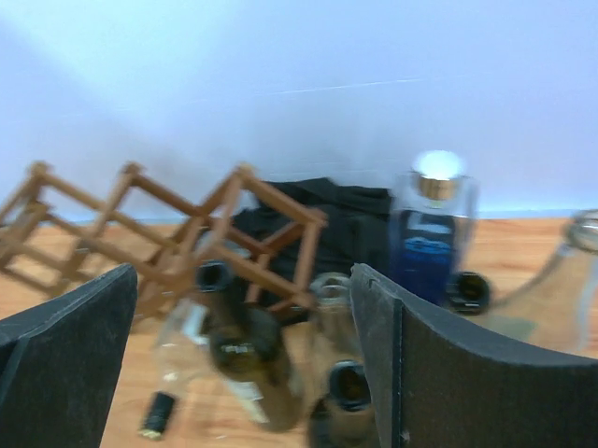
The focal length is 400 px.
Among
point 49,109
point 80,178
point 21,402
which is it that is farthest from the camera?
point 80,178

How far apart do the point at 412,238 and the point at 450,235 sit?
0.03 meters

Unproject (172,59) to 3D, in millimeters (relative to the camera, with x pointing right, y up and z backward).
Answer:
(-170, 221, -521)

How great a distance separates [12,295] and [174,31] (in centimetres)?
55.2

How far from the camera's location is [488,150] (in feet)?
1.97

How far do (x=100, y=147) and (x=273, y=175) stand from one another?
294mm

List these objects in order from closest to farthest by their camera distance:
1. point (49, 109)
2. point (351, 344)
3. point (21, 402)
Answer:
point (21, 402), point (351, 344), point (49, 109)

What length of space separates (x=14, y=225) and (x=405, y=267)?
1.604 feet

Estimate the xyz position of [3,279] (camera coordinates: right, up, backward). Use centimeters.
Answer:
(-56.0, -10.6, -70.4)

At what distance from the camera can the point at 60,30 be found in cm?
49.8

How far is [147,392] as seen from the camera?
1.754 ft

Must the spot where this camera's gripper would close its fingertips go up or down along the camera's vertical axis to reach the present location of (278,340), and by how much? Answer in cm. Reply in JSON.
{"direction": "down", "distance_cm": 8.8}

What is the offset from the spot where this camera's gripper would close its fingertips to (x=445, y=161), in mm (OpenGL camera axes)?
(128, 65, -160)

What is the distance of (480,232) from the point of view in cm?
64.1

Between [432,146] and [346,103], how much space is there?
0.475 ft

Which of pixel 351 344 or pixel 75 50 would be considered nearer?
pixel 351 344

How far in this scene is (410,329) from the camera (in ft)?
0.31

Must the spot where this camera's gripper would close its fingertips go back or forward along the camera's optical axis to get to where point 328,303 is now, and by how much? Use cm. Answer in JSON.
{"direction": "forward", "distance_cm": 16.4}

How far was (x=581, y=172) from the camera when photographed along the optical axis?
616 millimetres

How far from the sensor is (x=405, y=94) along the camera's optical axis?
0.54 m

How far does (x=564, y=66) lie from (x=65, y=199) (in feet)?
2.69

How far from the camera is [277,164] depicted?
0.65 metres

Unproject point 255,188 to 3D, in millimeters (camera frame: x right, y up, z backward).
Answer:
(-50, 40, -449)

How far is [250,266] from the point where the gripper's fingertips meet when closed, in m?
0.24

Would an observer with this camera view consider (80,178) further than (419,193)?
Yes

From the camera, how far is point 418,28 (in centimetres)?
47.7
